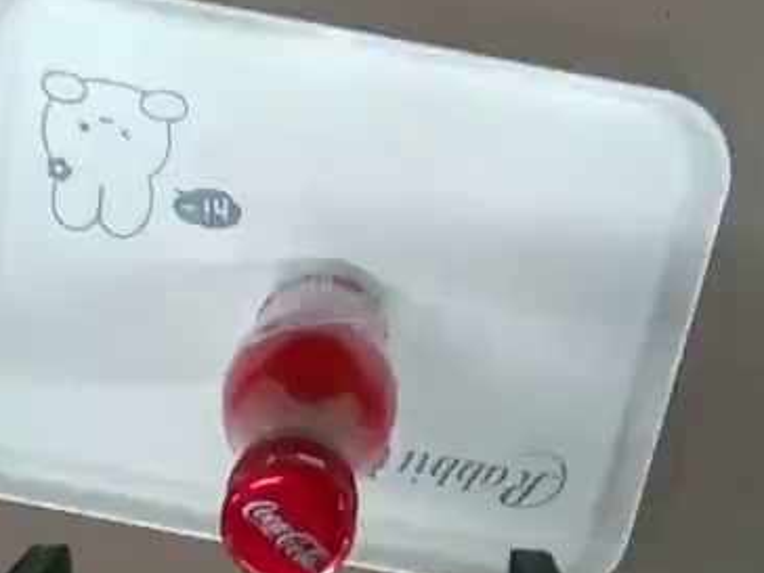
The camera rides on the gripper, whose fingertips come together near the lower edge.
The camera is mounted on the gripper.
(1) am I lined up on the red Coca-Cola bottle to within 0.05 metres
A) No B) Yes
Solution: B) Yes
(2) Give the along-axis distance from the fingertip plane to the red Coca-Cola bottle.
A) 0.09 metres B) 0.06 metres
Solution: B) 0.06 metres
